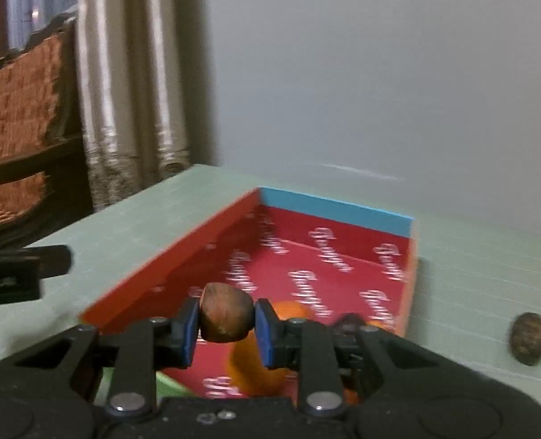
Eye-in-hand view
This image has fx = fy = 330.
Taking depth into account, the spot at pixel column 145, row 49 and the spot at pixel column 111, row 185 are twenty-eight centimetres apart.
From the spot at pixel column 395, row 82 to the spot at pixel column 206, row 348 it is forty-four centimetres.
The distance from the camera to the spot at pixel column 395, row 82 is forty-four centimetres.
